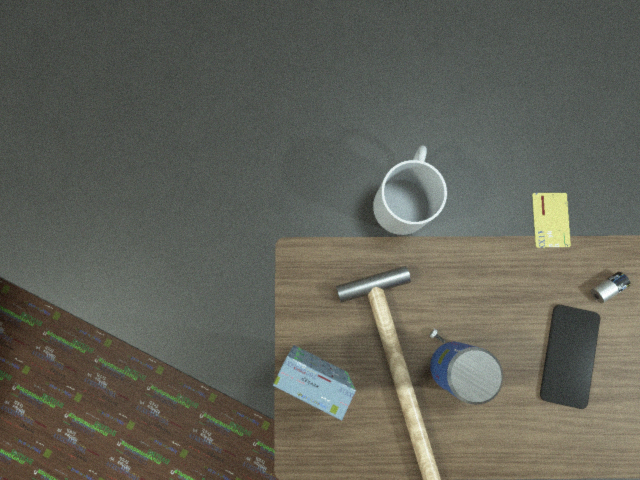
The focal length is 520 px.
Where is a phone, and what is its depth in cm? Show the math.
Location: (570, 356)
Endpoints: (562, 404), (578, 308)
Size in pixels = sqrt((578 - 562)^2 + (404 - 308)^2) = 97 px
True size: about 14.5 cm
Depth = focal length * true size / size in pixels = 520 * 14.5 / 97 = 77.7 cm
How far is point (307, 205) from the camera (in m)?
0.82
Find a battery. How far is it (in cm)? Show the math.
Location: (610, 287)
Endpoints: (595, 297), (626, 276)
Size in pixels = sqrt((626 - 595)^2 + (297 - 276)^2) = 37 px
True size: about 5.5 cm
Depth = focal length * true size / size in pixels = 520 * 5.5 / 37 = 77.3 cm
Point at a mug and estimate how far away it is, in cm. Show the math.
Location: (410, 195)
Endpoints: (377, 220), (439, 173)
Size in pixels = sqrt((439 - 377)^2 + (220 - 173)^2) = 78 px
True size: about 11.7 cm
Depth = focal length * true size / size in pixels = 520 * 11.7 / 78 = 78.0 cm
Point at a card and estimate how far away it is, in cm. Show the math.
Location: (551, 220)
Endpoints: (549, 193), (553, 246)
Size in pixels = sqrt((553 - 549)^2 + (246 - 193)^2) = 53 px
True size: about 8.4 cm
Depth = focal length * true size / size in pixels = 520 * 8.4 / 53 = 82.4 cm
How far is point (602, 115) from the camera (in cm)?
83.7
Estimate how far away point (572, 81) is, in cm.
84.4
